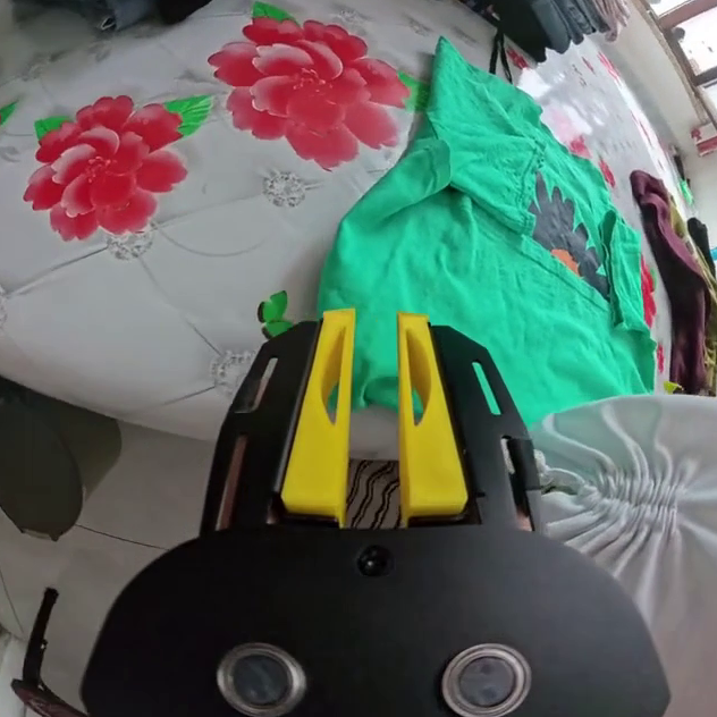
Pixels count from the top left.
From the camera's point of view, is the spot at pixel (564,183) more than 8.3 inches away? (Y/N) Y
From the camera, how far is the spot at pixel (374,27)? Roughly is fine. 9 inches
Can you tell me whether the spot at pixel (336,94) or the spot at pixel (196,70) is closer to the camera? the spot at pixel (196,70)
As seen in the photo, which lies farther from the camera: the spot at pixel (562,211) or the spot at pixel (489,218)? the spot at pixel (562,211)
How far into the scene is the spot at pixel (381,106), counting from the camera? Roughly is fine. 9 inches
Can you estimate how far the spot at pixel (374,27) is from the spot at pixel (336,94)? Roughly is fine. 6 inches
